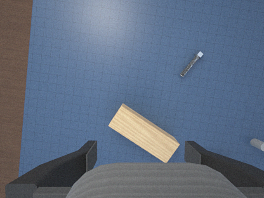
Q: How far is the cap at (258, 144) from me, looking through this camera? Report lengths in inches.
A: Roughly 10.6 inches.
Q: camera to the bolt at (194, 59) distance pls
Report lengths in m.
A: Approximately 0.263 meters.
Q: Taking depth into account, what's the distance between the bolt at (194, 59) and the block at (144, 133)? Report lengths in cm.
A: The distance is about 14.7 centimeters.
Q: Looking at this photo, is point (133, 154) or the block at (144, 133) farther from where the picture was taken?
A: Point (133, 154), by depth.
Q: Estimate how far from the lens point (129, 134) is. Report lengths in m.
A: 0.247 meters, roughly.
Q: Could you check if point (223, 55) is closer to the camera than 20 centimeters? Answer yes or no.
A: No.
